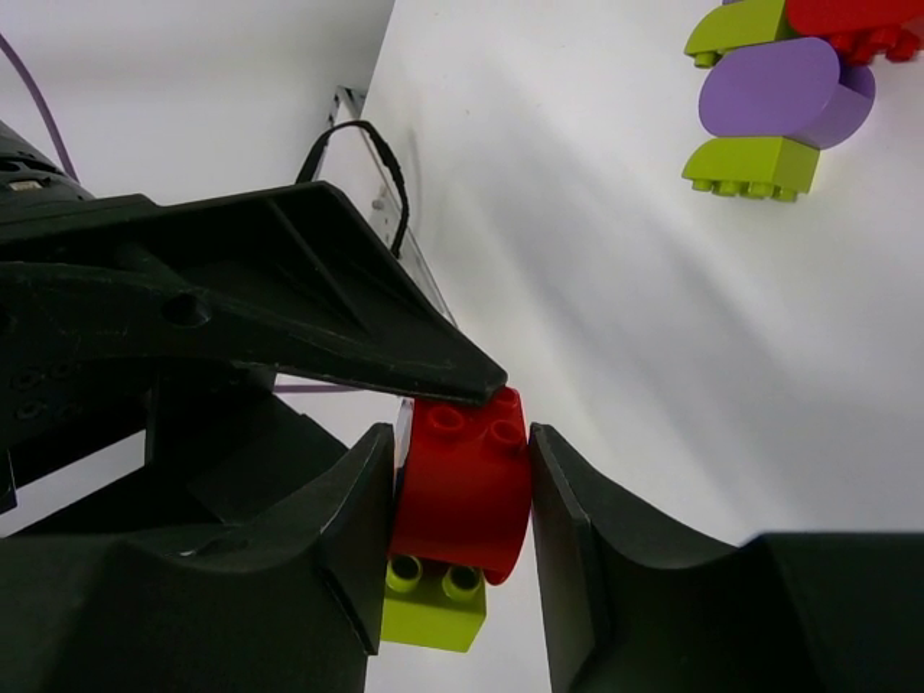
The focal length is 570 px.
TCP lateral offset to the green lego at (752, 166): 5.0 inches to the right
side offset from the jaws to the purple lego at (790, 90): 5.3 inches to the right
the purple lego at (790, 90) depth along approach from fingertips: 6.0 inches
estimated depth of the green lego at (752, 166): 9.7 inches
